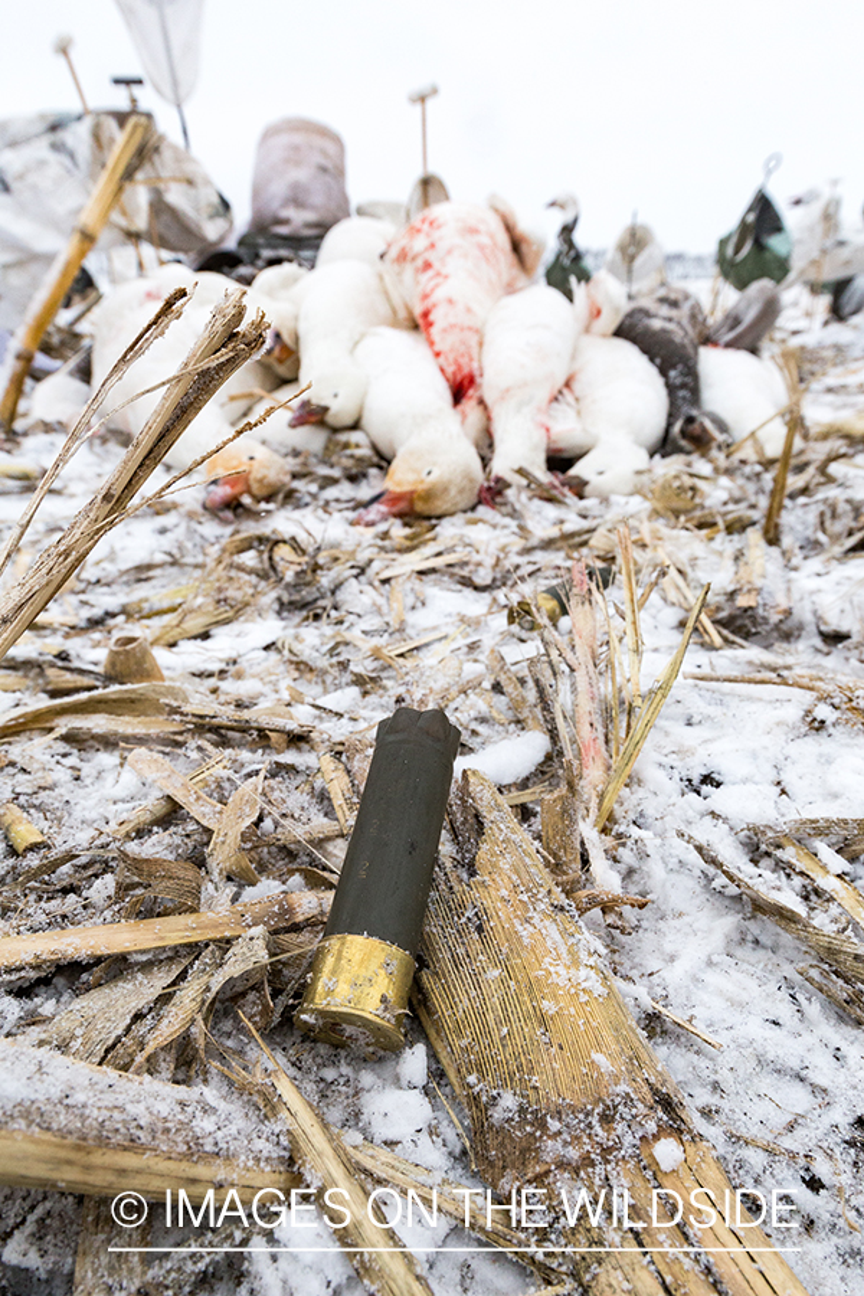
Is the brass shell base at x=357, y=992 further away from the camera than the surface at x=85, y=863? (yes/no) no
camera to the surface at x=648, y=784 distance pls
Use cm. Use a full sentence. Relative to the camera, the surface at x=648, y=784 sits at a depth of 20.0 centimeters.
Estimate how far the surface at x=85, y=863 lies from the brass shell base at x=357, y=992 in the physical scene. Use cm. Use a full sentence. The brass shell base at x=357, y=992 and the surface at x=85, y=863 are 7.4 centimeters apart.
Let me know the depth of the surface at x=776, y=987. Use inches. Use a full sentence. Seen from the camera, the surface at x=776, y=987 lies at a depth of 6.6 inches.
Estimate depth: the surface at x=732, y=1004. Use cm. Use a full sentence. The surface at x=732, y=1004 sits 16.6 centimeters from the camera.
